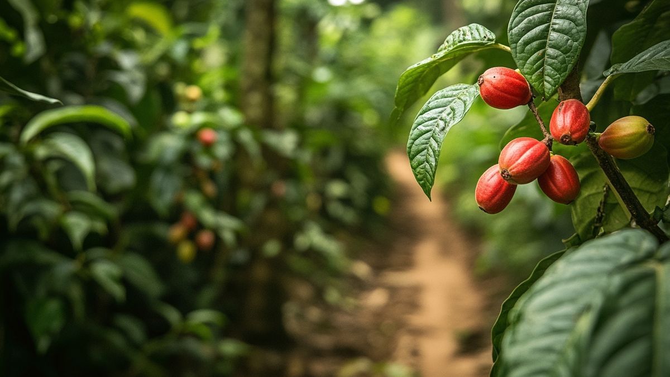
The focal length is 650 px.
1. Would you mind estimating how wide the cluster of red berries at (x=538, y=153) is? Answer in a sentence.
The width across the cluster of red berries at (x=538, y=153) works out to 4.6 centimeters.
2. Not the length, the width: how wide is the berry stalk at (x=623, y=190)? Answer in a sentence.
To grasp the berry stalk at (x=623, y=190), the gripper must open about 0.4 centimeters.
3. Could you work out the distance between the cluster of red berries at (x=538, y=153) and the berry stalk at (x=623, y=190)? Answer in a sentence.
The vector from the cluster of red berries at (x=538, y=153) to the berry stalk at (x=623, y=190) has a length of 2.9 centimeters.
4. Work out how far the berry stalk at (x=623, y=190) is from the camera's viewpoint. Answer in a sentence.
The distance from the camera to the berry stalk at (x=623, y=190) is 19.4 centimeters.
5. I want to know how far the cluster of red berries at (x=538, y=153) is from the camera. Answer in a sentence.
In this image, the depth of the cluster of red berries at (x=538, y=153) is roughly 19.2 centimeters.
